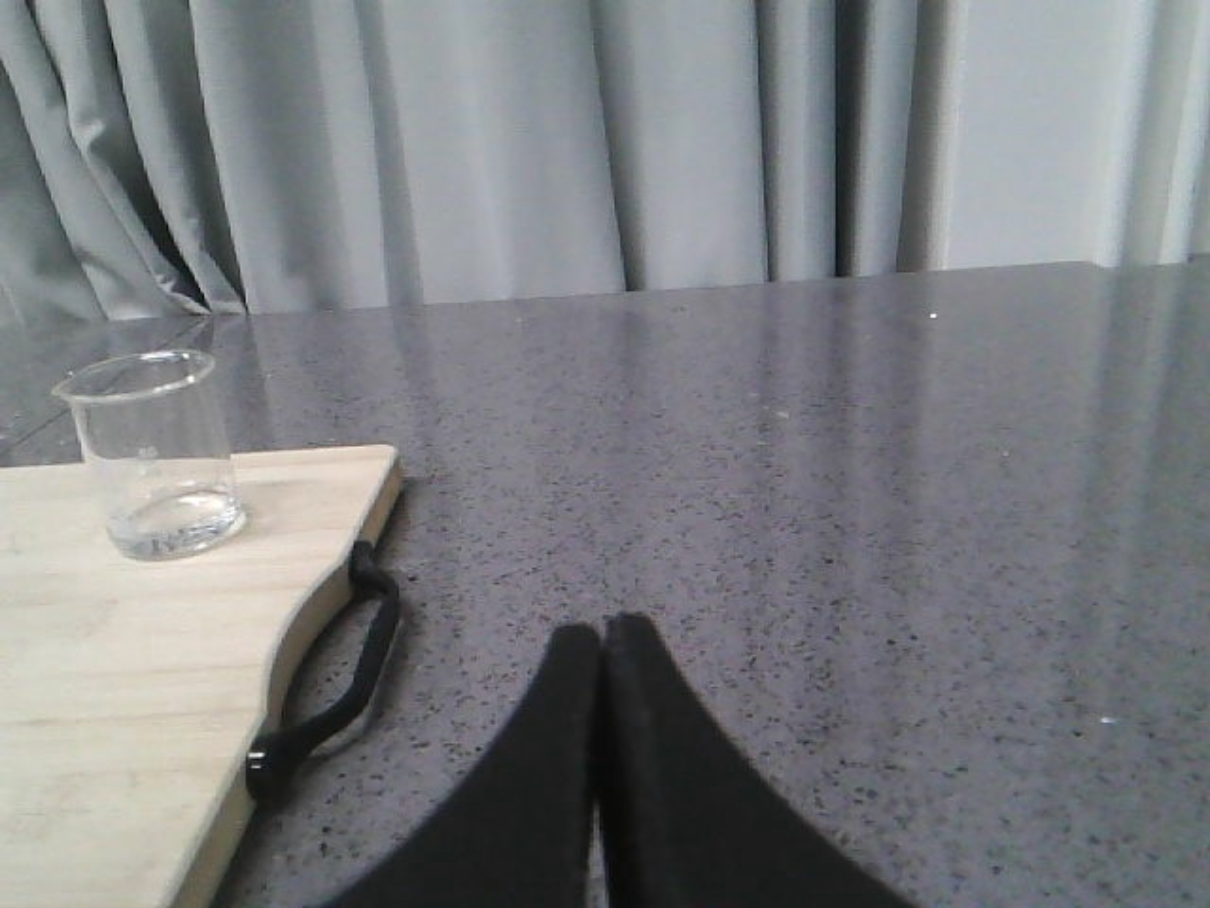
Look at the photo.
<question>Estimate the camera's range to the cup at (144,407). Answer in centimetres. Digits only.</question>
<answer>30.1</answer>
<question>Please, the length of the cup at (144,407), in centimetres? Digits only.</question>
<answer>7.3</answer>
